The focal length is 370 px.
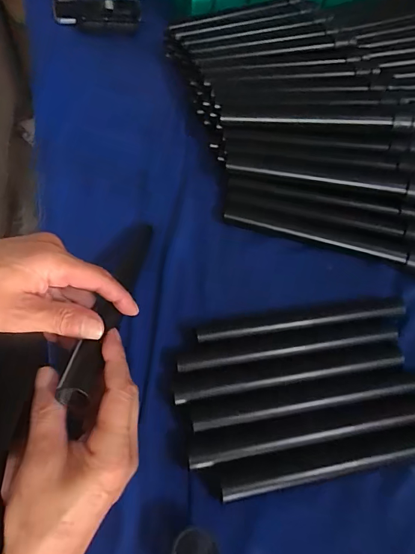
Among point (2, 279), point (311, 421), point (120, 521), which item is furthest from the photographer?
point (311, 421)

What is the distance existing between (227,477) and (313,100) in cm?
45.2

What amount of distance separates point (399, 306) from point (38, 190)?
0.445 meters

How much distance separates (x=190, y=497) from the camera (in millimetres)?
297

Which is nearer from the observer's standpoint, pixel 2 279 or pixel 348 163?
pixel 2 279

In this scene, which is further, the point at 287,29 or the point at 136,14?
the point at 136,14

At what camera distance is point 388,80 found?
0.520 meters

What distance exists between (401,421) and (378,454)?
1.52 inches

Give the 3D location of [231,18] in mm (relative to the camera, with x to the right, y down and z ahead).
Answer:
(38, -409, 581)

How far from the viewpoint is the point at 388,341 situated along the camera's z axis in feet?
1.226

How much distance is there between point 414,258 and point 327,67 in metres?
0.303

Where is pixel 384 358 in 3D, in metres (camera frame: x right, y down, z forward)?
(0.167, 0.077, 0.363)

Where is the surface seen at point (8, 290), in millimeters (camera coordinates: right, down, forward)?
(-136, 9, 247)

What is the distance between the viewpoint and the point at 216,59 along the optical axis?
1.757 ft

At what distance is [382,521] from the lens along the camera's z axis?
0.310m

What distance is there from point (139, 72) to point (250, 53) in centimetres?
19.5

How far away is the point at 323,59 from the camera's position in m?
0.540

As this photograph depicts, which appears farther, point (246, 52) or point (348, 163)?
point (246, 52)

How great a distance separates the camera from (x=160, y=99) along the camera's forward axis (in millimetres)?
565

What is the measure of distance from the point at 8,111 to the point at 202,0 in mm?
1078

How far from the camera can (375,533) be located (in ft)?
1.003

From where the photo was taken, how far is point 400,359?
365mm

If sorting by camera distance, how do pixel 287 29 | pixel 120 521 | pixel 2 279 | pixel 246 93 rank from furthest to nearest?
pixel 287 29 → pixel 246 93 → pixel 120 521 → pixel 2 279
